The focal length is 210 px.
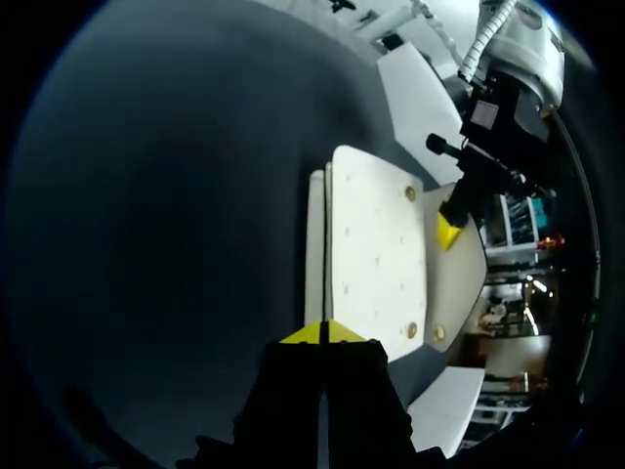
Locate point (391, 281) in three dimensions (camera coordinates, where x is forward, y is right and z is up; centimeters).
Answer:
(18.6, 6.4, -3.6)

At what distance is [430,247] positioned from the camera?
0.226 meters

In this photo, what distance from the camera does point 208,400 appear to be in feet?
0.389

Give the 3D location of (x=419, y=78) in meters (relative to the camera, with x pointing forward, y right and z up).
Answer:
(0.337, 0.230, 0.391)

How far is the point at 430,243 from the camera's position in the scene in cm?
22.6

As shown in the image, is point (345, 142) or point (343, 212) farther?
point (345, 142)

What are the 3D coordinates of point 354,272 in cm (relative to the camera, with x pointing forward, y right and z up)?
(16.4, 2.6, -2.3)

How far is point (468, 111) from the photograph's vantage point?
12.8 cm

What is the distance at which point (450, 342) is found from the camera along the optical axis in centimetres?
17.4

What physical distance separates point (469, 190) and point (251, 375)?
0.867ft

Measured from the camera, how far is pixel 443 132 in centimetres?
33.8

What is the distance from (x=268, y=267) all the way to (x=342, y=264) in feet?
0.218

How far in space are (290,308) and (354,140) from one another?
25.4 cm

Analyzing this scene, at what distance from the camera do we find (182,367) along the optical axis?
11.3cm

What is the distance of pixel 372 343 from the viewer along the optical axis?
0.083 metres

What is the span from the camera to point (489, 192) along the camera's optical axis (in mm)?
150

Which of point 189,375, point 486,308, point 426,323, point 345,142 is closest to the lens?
point 189,375

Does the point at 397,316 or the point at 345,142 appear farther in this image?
the point at 345,142

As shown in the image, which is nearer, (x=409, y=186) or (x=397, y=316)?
(x=397, y=316)

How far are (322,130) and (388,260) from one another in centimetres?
18.7

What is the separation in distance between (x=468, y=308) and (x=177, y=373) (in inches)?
10.48

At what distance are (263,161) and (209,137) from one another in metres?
0.060

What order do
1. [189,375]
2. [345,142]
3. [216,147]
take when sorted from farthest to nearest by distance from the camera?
[345,142] → [216,147] → [189,375]
